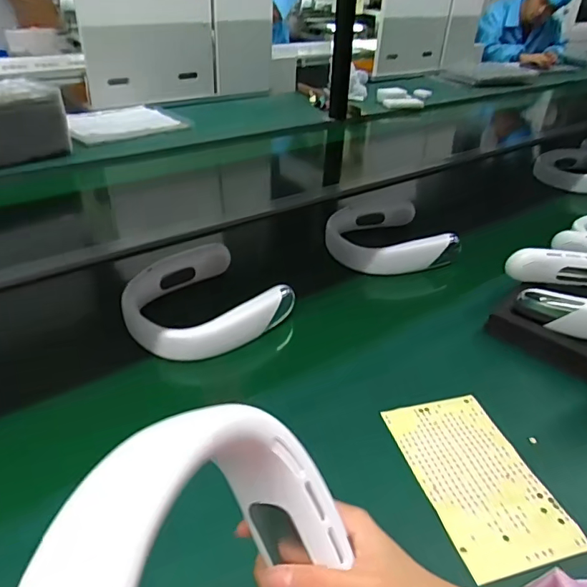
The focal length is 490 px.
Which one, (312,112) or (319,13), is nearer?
(312,112)

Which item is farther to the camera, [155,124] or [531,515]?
[155,124]

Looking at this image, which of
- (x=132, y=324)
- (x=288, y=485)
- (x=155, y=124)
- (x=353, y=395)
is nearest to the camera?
(x=288, y=485)

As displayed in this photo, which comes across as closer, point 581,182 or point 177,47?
point 581,182

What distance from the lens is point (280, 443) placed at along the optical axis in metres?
0.237

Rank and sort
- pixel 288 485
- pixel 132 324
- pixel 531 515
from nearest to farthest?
pixel 288 485
pixel 531 515
pixel 132 324

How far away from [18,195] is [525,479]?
1210 millimetres

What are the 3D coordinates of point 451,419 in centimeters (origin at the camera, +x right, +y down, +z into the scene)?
(17.3, 13.8, 53.8)

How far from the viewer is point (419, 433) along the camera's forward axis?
51.7cm

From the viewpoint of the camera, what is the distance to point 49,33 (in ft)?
7.354

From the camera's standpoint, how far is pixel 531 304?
0.660m

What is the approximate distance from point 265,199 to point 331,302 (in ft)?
3.545

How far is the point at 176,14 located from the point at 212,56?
0.162 meters

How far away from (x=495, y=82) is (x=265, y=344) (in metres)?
1.906

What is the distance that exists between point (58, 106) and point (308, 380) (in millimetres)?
853

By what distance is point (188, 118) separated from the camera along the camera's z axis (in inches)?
57.24

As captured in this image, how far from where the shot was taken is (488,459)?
49.5 centimetres

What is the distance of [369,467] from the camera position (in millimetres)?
875

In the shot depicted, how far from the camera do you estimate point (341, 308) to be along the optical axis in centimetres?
90.0

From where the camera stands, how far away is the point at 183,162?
1.858 metres

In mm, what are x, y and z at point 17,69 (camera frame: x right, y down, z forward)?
(-823, -668, 1492)

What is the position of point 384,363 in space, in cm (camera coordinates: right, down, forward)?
(15.5, 12.0, 84.3)

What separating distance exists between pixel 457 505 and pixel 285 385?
56.8cm
